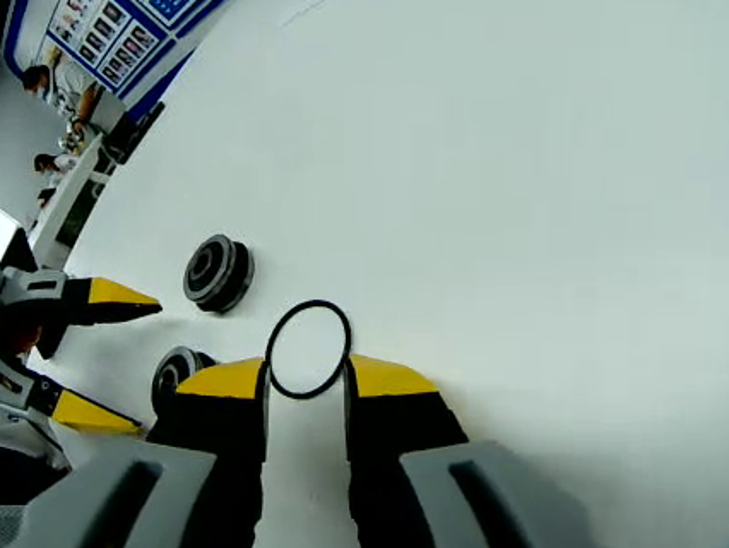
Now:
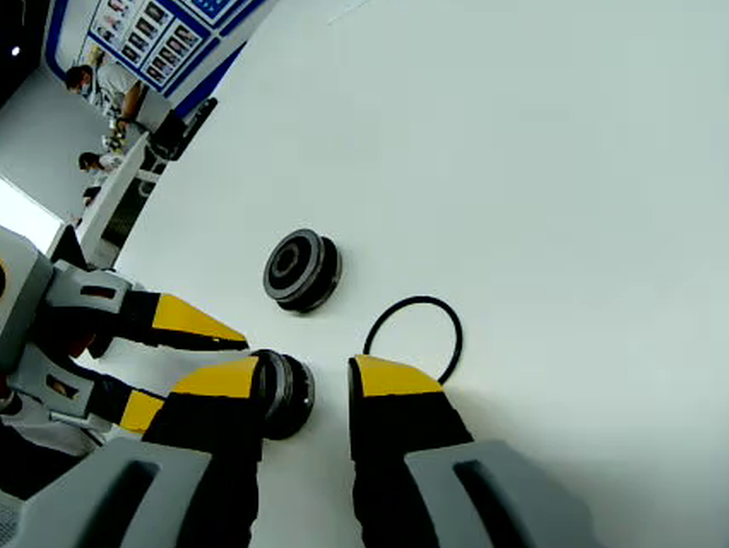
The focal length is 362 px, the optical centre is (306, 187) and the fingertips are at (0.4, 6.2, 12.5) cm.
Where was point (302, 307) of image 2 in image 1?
[216, 308]
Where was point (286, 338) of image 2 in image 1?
[203, 336]
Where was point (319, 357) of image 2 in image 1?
[230, 354]
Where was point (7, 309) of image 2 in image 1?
out of view
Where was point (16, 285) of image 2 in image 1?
out of view
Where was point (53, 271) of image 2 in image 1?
[3, 278]
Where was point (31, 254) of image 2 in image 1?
out of view
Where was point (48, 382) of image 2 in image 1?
out of view
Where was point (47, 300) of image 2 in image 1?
out of view
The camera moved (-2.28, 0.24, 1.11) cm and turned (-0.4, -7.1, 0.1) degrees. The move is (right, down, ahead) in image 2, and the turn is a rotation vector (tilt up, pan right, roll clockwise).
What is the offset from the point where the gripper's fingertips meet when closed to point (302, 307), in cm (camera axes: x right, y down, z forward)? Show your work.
Same point in image 1: (216, 308)
Lens distortion: too large to triangulate
Estimated depth ≈ 17.8 cm
Right of the camera ≈ -0.2 cm
Down from the camera ≈ 6.1 cm
From the fingertips = (right, down, depth) - fingertips = (-0.2, 6.1, 17.8) - (0.4, 6.2, 12.5) = (-0.6, -0.1, 5.3) cm
Between the fingers? no
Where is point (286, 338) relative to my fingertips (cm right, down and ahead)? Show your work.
Same point in image 1: (203, 336)
Lens distortion: too large to triangulate
Estimated depth ≈ 18.1 cm
Right of the camera ≈ -1.1 cm
Down from the camera ≈ 8.0 cm
From the fingertips = (right, down, depth) - fingertips = (-1.1, 8.0, 18.1) - (0.4, 6.2, 12.5) = (-1.5, 1.8, 5.6) cm
Between the fingers? no
